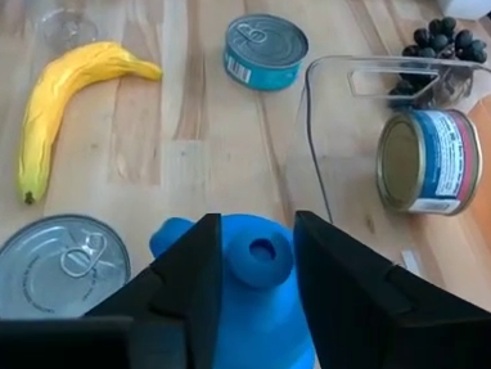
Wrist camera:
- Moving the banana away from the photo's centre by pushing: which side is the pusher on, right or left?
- Right
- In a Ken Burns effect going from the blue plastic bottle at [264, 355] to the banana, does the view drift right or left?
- Left
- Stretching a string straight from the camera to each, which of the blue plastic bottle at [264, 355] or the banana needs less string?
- The blue plastic bottle
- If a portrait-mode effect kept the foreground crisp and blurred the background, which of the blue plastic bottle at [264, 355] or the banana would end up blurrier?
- The banana
